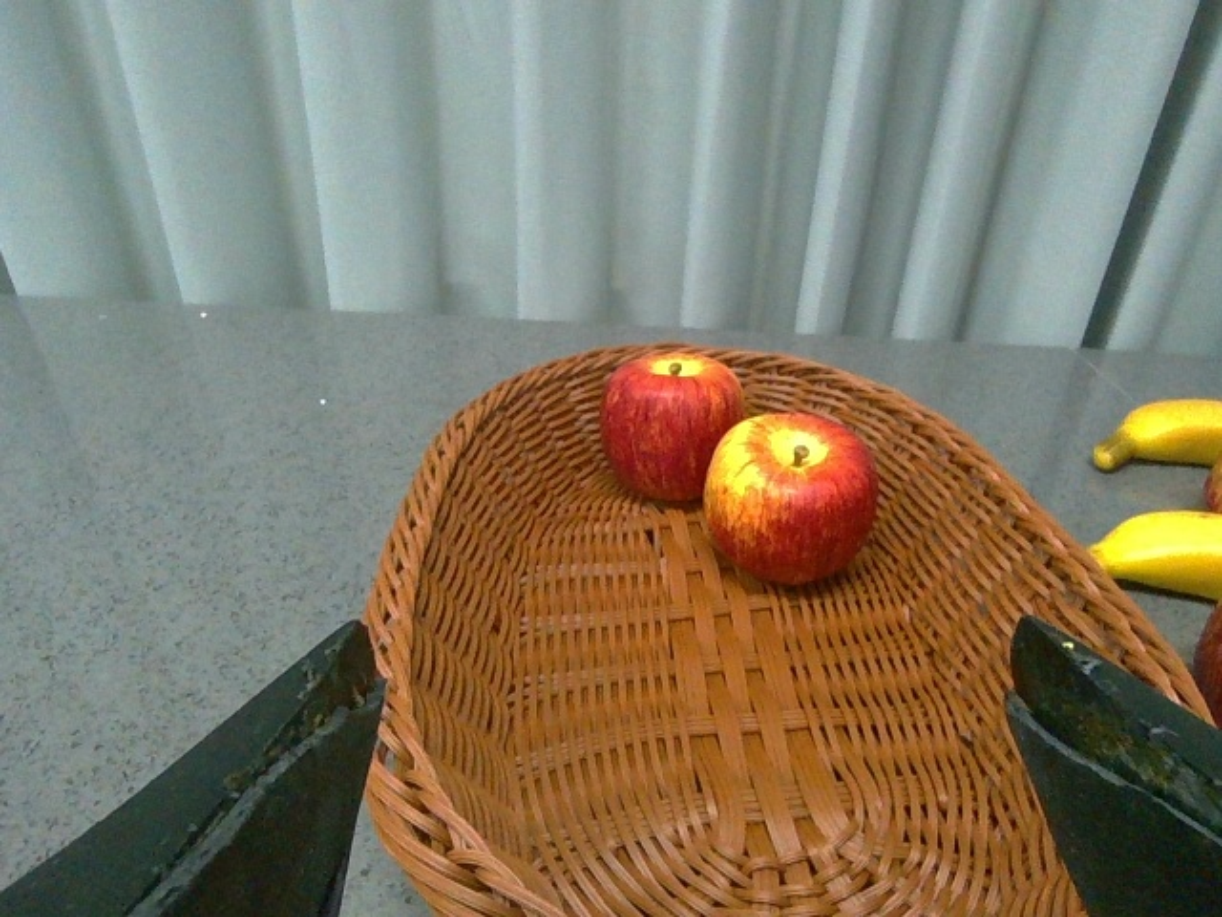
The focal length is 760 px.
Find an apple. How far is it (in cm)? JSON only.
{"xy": [791, 488], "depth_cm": 29.2}
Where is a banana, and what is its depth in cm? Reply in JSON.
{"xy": [1180, 428], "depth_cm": 45.1}
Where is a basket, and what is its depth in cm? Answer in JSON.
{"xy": [631, 726], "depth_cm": 26.1}
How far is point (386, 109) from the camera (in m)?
0.59
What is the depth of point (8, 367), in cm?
54.3
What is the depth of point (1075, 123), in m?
0.56
